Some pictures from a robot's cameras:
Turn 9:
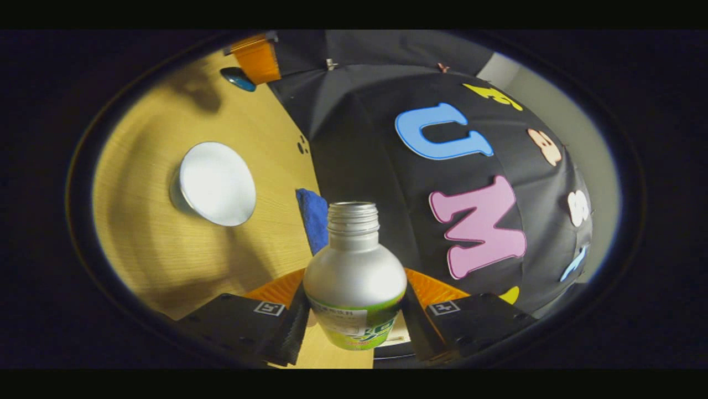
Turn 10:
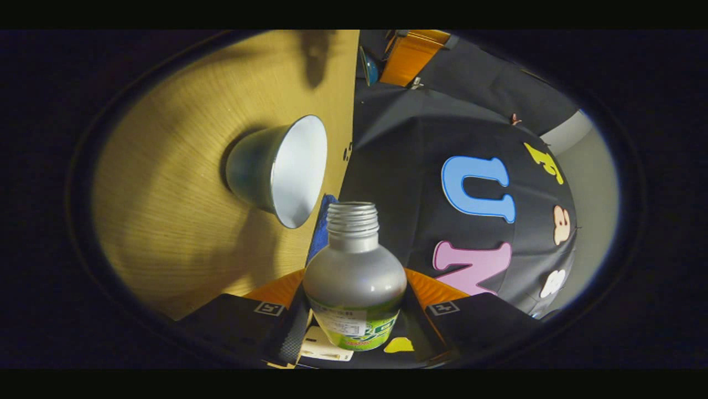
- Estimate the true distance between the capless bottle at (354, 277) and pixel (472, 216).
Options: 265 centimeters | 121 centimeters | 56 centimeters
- 56 centimeters
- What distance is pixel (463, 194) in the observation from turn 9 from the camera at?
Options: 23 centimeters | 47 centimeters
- 47 centimeters
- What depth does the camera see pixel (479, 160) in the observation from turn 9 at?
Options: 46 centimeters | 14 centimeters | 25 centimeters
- 46 centimeters
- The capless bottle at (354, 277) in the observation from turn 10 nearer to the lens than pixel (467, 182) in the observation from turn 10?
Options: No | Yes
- Yes
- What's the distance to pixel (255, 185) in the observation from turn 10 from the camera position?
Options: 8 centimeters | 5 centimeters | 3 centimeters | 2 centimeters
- 8 centimeters
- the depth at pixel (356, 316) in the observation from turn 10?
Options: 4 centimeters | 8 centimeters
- 8 centimeters
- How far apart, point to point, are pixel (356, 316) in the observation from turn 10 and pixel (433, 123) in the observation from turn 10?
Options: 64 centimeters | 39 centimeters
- 64 centimeters
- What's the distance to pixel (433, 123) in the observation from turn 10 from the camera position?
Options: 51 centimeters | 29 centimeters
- 51 centimeters
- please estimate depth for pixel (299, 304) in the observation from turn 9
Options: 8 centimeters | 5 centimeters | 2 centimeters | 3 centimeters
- 8 centimeters
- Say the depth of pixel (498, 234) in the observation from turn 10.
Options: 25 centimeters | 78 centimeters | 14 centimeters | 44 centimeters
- 44 centimeters
